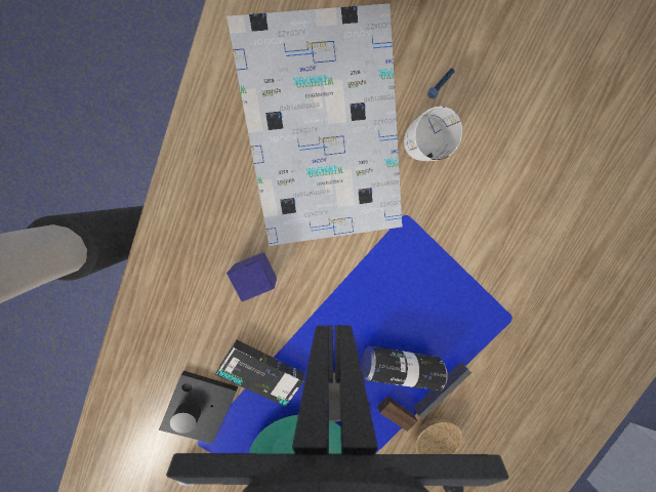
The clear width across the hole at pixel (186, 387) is 16 mm.
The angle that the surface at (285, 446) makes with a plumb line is 90 degrees.
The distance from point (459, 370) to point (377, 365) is 180 mm.
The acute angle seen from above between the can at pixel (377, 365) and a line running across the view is 14 degrees.
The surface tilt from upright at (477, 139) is 90 degrees.
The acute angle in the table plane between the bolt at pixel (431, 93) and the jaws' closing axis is 48 degrees.
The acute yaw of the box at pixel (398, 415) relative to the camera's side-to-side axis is 41 degrees.
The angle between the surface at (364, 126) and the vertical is 90 degrees.
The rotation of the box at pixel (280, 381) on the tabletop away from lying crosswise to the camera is 34 degrees.
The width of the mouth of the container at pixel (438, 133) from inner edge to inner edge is 63 mm.
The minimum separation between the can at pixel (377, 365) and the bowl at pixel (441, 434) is 89 mm.
